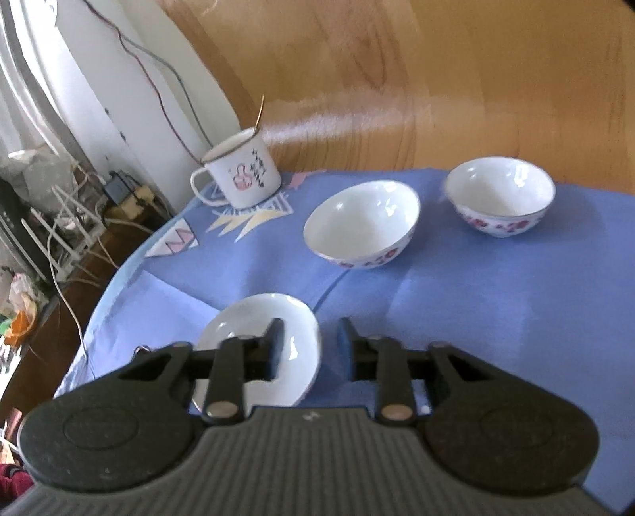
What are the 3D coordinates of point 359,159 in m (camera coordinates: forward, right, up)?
(0.380, 0.068, 0.127)

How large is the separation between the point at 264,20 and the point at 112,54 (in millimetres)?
341

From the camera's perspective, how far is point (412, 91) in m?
0.298

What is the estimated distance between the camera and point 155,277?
13.76 inches

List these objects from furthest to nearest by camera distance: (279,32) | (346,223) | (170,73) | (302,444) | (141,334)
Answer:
1. (170,73)
2. (279,32)
3. (141,334)
4. (346,223)
5. (302,444)

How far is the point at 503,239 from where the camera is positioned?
0.627 feet

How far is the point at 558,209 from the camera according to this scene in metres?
0.182

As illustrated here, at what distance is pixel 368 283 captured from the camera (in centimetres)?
21.8

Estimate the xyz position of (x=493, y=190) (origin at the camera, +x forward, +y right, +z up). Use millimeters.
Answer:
(210, 155, 54)

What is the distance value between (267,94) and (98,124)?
394mm

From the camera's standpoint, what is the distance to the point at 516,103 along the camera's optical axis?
228 millimetres

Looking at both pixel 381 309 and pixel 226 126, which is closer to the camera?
pixel 381 309

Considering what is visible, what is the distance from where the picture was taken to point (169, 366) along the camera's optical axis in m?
0.071

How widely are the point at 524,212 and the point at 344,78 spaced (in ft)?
0.898

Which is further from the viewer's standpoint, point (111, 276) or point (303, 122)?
point (111, 276)

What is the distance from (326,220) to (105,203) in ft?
1.839

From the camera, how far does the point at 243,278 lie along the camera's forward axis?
27.5 cm

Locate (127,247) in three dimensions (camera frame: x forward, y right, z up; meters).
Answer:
(0.532, -0.375, 0.013)

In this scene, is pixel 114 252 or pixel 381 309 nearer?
pixel 381 309

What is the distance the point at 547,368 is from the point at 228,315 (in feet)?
0.653

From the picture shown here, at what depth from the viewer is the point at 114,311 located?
1.110ft

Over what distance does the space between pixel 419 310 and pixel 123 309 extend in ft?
1.155

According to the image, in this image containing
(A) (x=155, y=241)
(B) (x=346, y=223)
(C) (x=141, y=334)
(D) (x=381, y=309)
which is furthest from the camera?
(A) (x=155, y=241)
